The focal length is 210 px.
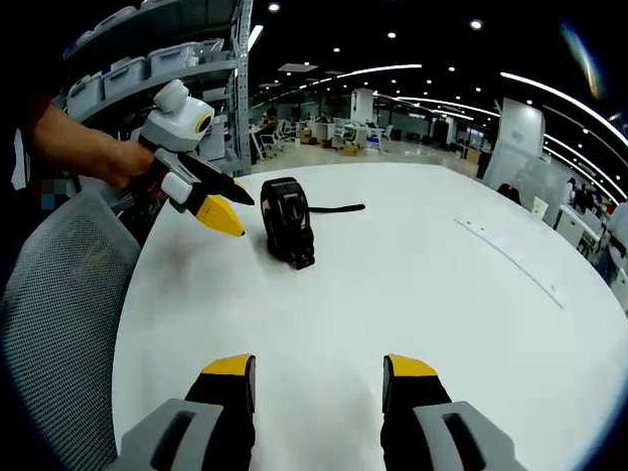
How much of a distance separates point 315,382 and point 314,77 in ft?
21.35

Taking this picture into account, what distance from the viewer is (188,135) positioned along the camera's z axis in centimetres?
18.4

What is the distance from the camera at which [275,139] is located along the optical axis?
4547mm

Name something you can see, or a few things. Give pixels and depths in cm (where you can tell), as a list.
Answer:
- grey mesh chair (55,299)
- tape measure (289,222): 23.4 cm

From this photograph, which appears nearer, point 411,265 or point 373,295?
point 373,295

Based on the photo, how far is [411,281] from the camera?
0.735 feet

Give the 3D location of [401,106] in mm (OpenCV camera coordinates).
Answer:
(2424, -3764, 4919)

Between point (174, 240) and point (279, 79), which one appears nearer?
point (174, 240)

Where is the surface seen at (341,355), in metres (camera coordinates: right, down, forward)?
(0.022, 0.096, 0.151)

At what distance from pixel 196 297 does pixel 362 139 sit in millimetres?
4667

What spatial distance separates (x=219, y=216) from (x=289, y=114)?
6.11 m

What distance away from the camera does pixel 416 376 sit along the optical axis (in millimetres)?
69

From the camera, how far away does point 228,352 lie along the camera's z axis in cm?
14.9

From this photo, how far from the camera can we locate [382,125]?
4987 mm

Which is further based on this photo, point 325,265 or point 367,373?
point 325,265

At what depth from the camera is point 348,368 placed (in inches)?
5.53

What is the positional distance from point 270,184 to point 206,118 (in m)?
0.11

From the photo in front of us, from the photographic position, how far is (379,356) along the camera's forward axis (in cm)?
14.8
